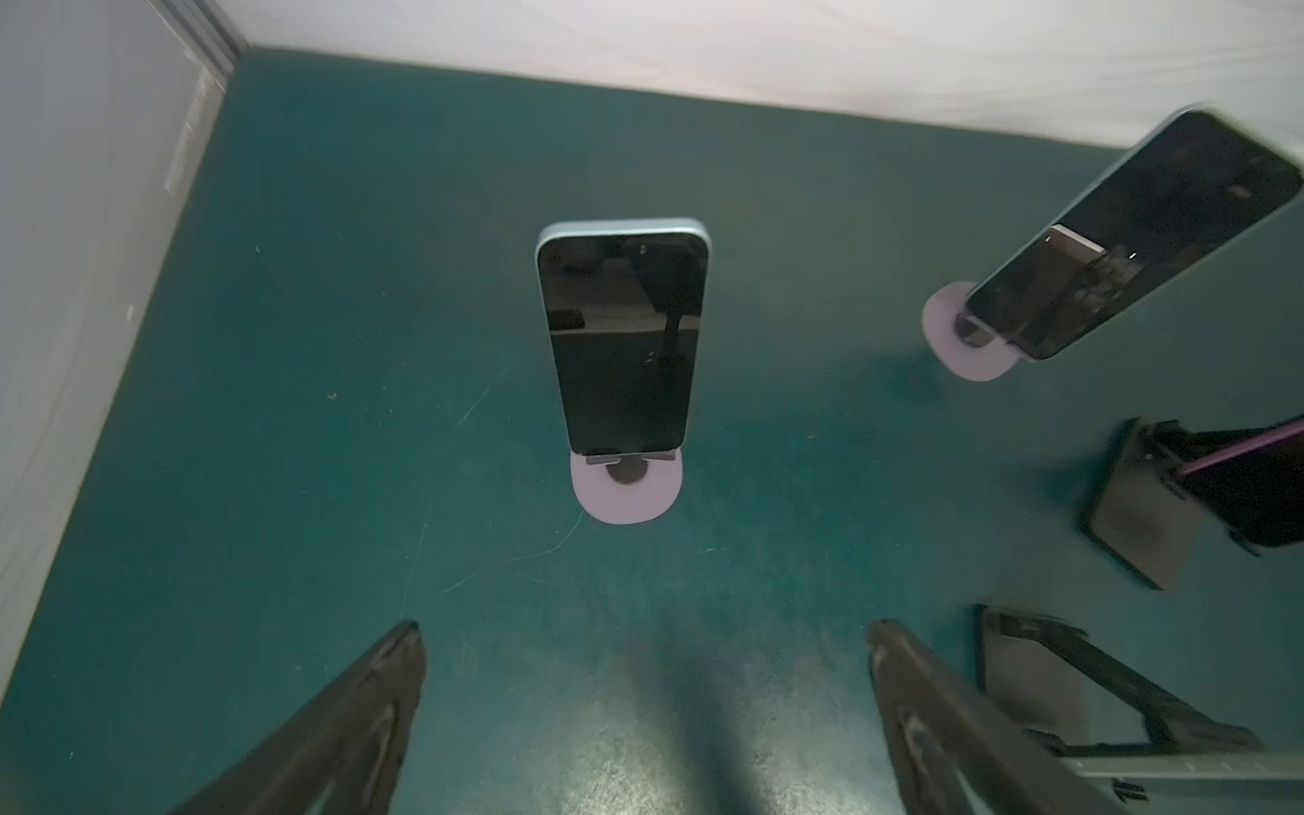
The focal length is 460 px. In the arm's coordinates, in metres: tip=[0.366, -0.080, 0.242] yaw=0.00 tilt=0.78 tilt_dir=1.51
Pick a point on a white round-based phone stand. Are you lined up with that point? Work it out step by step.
White round-based phone stand: pixel (618, 502)
Going straight down, the gripper lands at: (617, 580)
Error right in the image ≈ 0.000 m
Error up in the image ≈ 0.050 m
Image right, in the arm's axes = (cos(yaw), sin(yaw)) = (cos(0.00), sin(0.00)) = (1.000, 0.000)
Image up, in the arm's axes = (-sin(yaw), cos(yaw)) = (0.000, 1.000)
Move = error right · image right + error up · image up = 0.000 · (1.000, 0.000) + 0.050 · (0.000, 1.000) = (0.000, 0.050) m
New position = tip + move = (0.366, -0.080) + (0.000, 0.050) = (0.366, -0.030) m
Length of the move = √(0.000² + 0.050²) = 0.050 m
Lined up (within 0.02 m)? 0.050 ≥ 0.02, so no
